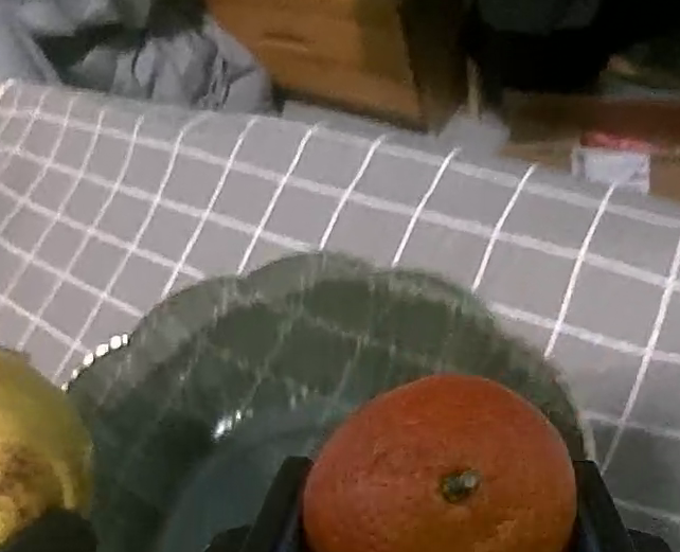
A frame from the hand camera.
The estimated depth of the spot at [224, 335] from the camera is 283 millimeters.
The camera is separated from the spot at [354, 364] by 277 millimeters.
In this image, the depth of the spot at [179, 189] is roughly 375 millimeters.
